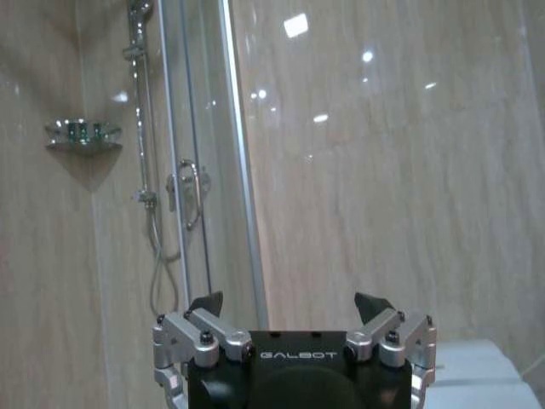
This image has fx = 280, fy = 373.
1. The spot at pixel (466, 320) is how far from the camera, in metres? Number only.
0.980
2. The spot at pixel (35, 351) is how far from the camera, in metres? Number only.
1.083
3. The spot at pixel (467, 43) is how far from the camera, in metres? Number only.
1.006
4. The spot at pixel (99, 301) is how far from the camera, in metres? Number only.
1.366
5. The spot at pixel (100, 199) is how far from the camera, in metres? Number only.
1.394
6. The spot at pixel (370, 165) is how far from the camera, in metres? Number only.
1.086
